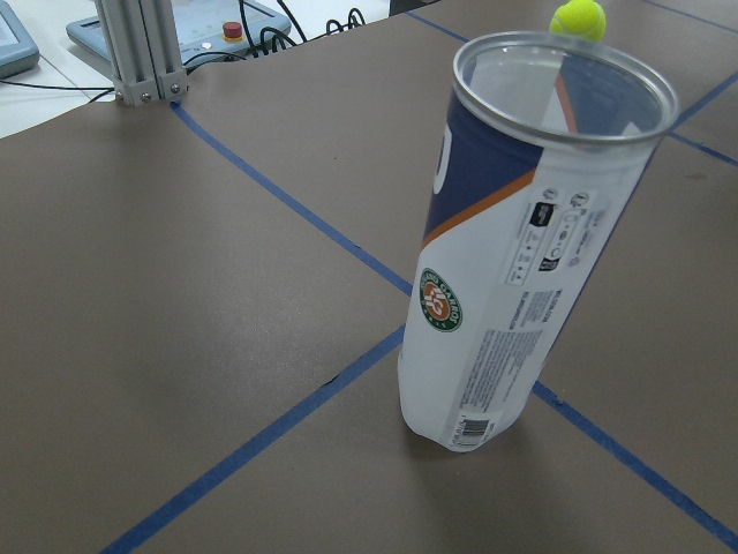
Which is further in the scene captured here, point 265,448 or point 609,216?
point 265,448

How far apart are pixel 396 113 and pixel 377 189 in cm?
13.8

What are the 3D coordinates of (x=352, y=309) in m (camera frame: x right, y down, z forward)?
(-0.012, 0.022, 0.382)

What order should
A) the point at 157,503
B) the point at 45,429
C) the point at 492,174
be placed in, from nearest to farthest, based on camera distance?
the point at 492,174, the point at 157,503, the point at 45,429

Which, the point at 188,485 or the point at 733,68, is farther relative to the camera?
the point at 733,68

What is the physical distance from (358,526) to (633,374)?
211 millimetres

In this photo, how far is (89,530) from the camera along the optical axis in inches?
10.61

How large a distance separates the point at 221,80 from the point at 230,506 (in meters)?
0.469

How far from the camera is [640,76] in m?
0.191

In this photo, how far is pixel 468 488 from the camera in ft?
0.978

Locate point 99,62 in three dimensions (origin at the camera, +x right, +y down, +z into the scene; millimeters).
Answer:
(-413, -331, 817)

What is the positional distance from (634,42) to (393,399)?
70.1cm

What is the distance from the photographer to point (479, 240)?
0.645 ft

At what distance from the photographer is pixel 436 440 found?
0.993 ft

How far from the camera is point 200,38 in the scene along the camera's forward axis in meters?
0.836

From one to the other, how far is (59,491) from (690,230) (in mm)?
512

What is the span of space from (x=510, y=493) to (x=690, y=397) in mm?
149

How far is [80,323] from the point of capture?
0.357 metres

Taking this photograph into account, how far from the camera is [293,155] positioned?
50.7cm

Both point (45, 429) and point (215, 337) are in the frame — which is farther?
point (215, 337)

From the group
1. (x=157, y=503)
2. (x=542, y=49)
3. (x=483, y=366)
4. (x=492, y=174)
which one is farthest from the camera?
(x=157, y=503)

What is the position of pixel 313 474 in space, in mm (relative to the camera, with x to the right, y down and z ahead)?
(-31, 109, 297)

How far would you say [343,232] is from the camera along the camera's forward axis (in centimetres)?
43.8
